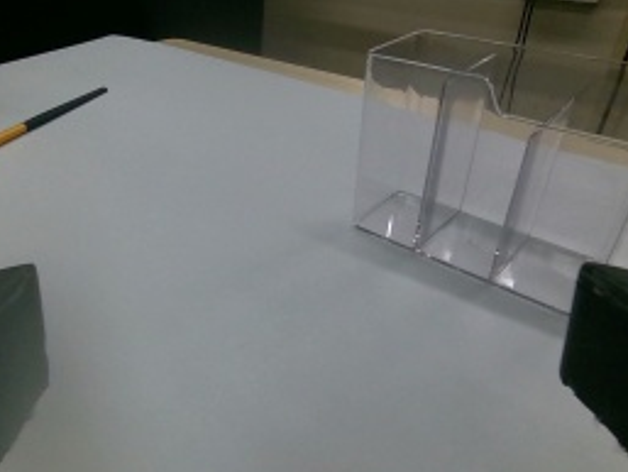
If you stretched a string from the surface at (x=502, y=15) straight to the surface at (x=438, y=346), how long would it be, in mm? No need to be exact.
1446 mm
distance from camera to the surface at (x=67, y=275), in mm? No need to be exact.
265 mm
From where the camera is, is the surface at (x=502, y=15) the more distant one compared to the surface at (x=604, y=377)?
Yes
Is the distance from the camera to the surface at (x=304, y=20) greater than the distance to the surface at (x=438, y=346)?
Yes
